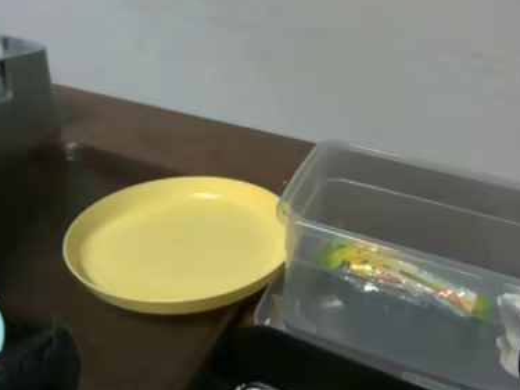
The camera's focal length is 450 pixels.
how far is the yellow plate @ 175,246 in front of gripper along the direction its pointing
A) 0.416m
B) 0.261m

B)

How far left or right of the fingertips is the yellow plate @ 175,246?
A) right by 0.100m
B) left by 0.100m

B)

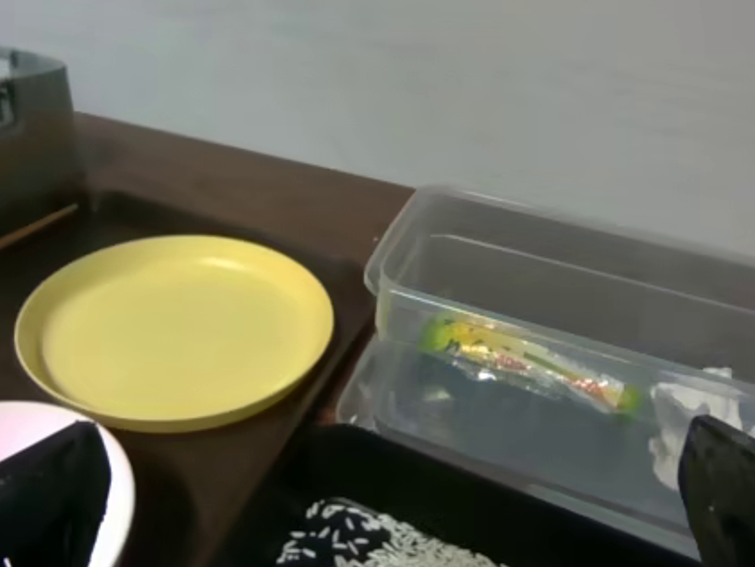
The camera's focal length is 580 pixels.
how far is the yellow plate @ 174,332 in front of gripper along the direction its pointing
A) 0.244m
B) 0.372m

A)

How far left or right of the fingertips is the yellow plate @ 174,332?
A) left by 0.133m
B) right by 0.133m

A)

